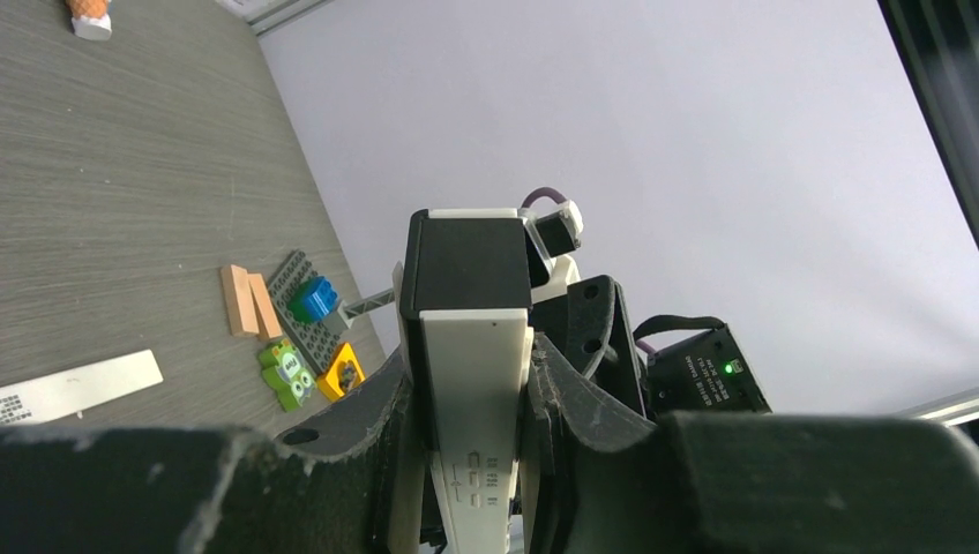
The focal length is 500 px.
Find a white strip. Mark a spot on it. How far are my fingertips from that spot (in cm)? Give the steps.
Where the fingertips would meet: at (478, 340), depth ≈ 14.9 cm
White strip: at (49, 397), depth ≈ 31.3 cm
Forward = object depth − fingertip depth = 31.3 − 14.9 = 16.4 cm
Right of the fingertips ≈ -27.7 cm
Down from the fingertips ≈ 5.7 cm
Straight-line distance = √(forward² + right² + down²) = √(16.4² + (-27.7)² + 5.7²) = 32.7 cm
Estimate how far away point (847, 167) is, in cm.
77.2
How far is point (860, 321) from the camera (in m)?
0.785
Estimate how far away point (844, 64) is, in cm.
76.4
